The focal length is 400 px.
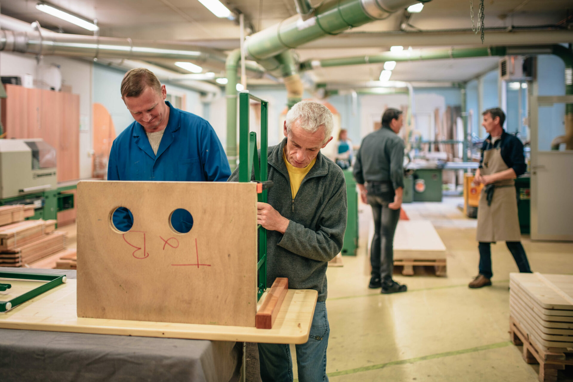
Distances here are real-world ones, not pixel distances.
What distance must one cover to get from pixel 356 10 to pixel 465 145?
7.78 meters

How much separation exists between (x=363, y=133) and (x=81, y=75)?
8801 millimetres

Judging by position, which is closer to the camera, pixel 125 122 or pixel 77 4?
pixel 77 4

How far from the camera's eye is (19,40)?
5191 mm

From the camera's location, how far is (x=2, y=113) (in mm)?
5590

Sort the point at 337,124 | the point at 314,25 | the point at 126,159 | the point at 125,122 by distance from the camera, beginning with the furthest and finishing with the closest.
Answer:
1. the point at 337,124
2. the point at 125,122
3. the point at 314,25
4. the point at 126,159

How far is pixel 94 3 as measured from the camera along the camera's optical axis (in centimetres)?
547

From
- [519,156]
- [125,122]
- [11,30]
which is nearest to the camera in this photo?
[519,156]

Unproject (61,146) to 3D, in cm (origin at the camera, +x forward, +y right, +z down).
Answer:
(676, -377, -75)

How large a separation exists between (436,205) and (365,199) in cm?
553

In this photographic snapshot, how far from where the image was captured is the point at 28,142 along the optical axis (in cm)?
449

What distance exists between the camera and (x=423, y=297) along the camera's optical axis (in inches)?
143

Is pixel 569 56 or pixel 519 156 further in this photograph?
pixel 569 56

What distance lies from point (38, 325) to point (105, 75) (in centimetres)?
825

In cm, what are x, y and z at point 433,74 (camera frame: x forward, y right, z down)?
(1062, 388, -309)

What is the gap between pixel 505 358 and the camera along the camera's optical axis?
256 centimetres

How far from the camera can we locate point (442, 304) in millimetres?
3443

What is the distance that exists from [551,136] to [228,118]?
7.06m

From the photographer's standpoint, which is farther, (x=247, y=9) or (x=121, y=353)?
(x=247, y=9)

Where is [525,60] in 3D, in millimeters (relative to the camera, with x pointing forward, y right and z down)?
(6395, 3801, -2081)

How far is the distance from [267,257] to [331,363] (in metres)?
1.40

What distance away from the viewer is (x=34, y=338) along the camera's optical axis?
109 cm

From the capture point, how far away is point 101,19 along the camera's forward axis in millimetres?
6289
